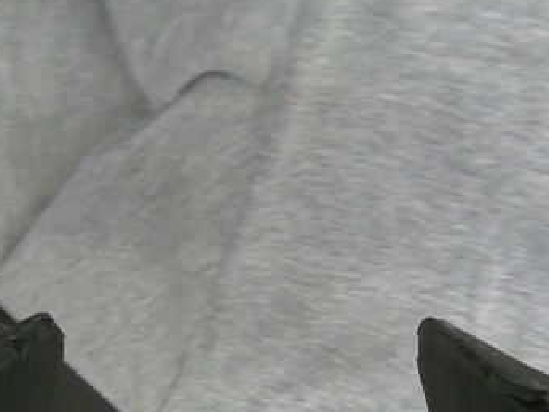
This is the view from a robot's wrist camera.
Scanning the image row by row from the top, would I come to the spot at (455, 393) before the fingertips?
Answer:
No.
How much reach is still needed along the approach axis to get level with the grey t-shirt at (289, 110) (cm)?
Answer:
About 7.1 centimetres, forward only.
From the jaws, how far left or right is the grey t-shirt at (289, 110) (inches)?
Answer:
0.5 inches to the right, more or less.
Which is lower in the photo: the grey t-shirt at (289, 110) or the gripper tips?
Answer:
The gripper tips are lower in the photo.
